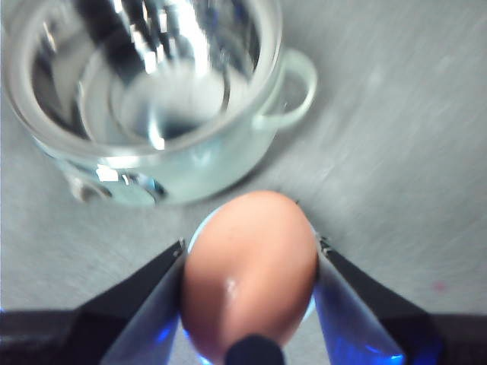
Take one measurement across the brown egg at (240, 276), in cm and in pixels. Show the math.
Physical size ≈ 4.2 cm
Opposite edges: (185, 269), (312, 287)
Size in pixels = √((312 - 185)² + (287 - 269)²) = 128 px
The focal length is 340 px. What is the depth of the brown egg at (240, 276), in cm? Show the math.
Depth = focal length × physical size / size in pixels = 340 × 4.2 / 128 = 11.2 cm
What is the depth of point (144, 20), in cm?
35.6
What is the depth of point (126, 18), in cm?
34.8
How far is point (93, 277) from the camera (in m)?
0.355
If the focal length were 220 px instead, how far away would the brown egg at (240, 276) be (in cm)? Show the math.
Depth = focal length × physical size / size in pixels = 220 × 4.2 / 128 = 7.2 cm
